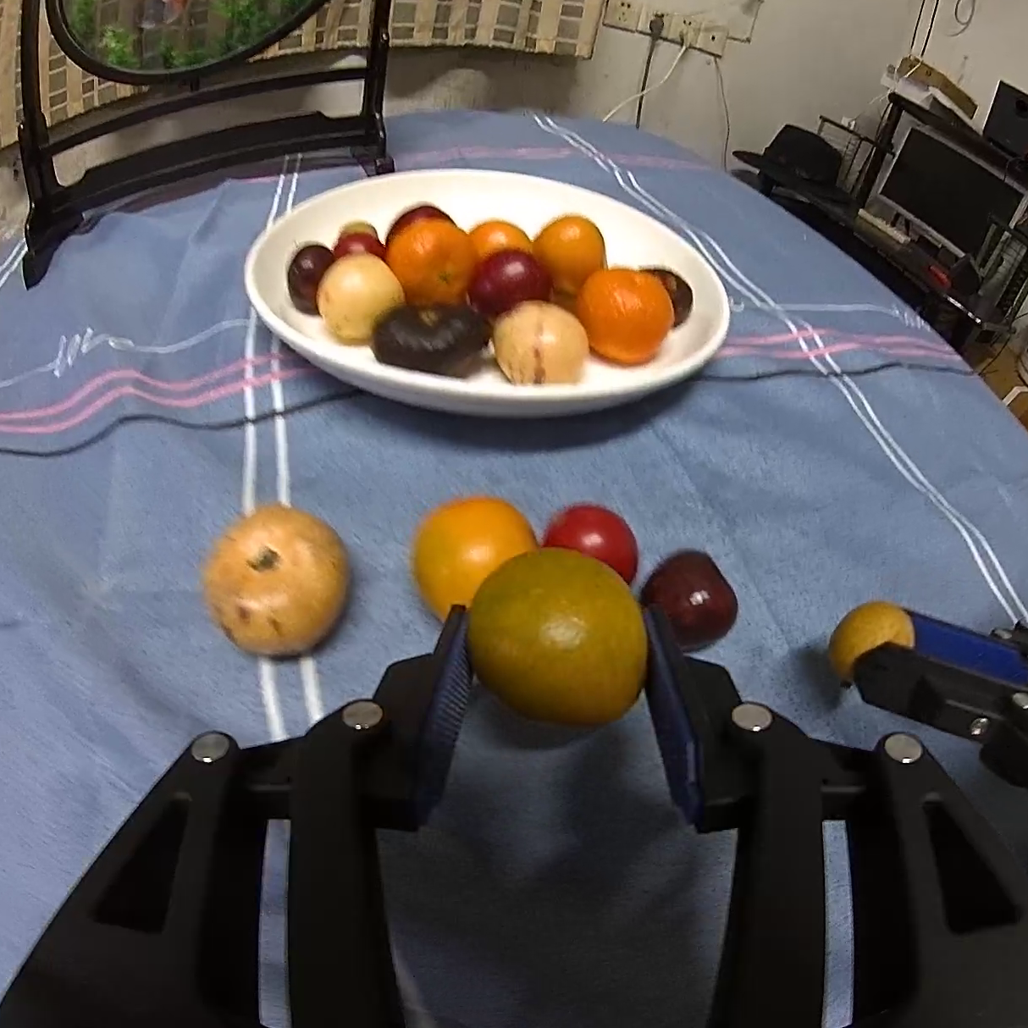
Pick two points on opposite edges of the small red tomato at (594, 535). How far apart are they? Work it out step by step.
Physical size ≈ 2.8 cm
Edges: (554, 518), (637, 555)
Size in pixels = sqrt((637 - 554)^2 + (555 - 518)^2) = 91 px
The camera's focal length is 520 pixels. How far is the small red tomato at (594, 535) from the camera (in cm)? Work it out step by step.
Depth = focal length * physical size / size in pixels = 520 * 2.8 / 91 = 16.0 cm
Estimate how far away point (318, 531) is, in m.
0.139
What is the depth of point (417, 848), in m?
0.107
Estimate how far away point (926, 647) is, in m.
0.126
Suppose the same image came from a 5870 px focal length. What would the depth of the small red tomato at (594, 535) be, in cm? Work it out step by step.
Depth = focal length * physical size / size in pixels = 5870 * 2.8 / 91 = 180.6 cm
